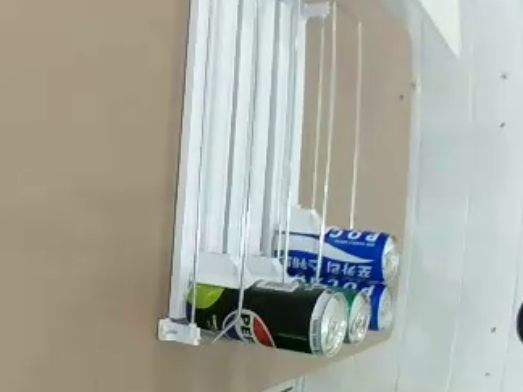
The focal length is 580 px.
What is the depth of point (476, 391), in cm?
181.7
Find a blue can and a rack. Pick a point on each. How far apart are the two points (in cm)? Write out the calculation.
Blue can: pixel (365, 257), depth ≈ 58.8 cm
Rack: pixel (242, 129), depth ≈ 58.0 cm
Difference in the image plane ≈ 18.2 cm
Depth difference = 58.8 − 58.0 = 0.8 cm
Distance = √(difference in the image plane² + depth difference²) = √(18.2² + 0.8²) = 18.2 cm
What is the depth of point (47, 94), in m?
0.389
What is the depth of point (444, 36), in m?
1.269
